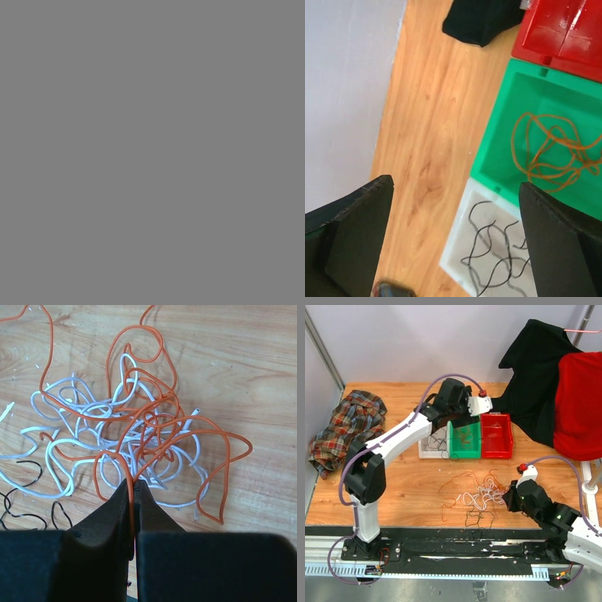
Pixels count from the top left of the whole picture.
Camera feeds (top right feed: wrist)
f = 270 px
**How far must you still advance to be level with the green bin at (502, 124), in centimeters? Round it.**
Approximately 10 cm.

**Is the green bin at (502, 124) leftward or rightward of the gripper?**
Right, as far as I can tell.

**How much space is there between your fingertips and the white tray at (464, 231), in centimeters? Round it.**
Approximately 17 cm.

